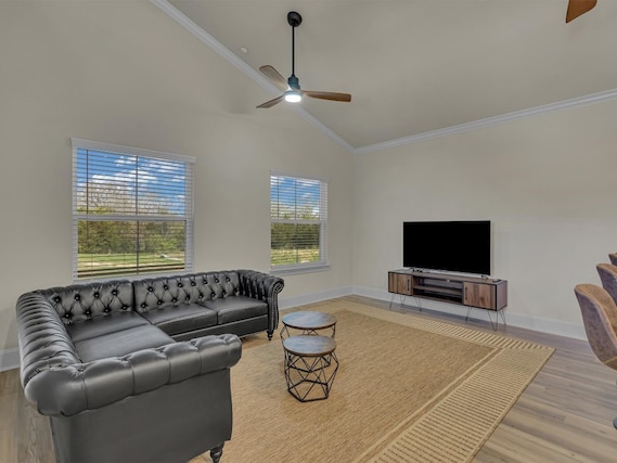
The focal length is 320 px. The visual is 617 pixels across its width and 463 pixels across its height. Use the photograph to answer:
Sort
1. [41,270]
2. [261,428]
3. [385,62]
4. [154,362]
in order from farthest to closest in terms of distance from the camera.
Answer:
[385,62], [41,270], [261,428], [154,362]

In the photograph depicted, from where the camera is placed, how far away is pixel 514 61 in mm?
3751

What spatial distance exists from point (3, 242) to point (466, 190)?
6008 millimetres

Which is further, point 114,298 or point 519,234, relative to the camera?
point 519,234

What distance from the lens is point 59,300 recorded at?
3.19 meters

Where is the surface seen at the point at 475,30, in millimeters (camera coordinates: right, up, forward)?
(1812, 2173, 3489)

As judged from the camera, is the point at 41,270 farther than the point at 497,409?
Yes

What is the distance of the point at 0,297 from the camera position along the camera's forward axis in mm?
3297

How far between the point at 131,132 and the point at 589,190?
5.82 m

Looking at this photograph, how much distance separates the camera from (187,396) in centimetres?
173

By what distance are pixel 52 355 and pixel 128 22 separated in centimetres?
410

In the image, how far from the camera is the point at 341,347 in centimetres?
383

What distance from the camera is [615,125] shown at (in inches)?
154

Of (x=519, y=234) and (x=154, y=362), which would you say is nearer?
(x=154, y=362)

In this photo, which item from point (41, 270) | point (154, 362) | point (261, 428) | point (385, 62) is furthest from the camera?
point (385, 62)

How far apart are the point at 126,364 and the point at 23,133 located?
326cm

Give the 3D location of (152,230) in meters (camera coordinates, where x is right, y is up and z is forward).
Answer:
(-2.08, 0.01, 4.32)

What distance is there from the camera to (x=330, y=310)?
5501mm

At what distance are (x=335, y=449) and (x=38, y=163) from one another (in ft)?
13.1

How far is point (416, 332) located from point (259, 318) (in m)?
2.14

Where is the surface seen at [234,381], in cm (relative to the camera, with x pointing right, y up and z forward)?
(-69, -140, 302)

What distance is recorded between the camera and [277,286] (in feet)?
13.4

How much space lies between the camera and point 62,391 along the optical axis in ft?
4.40
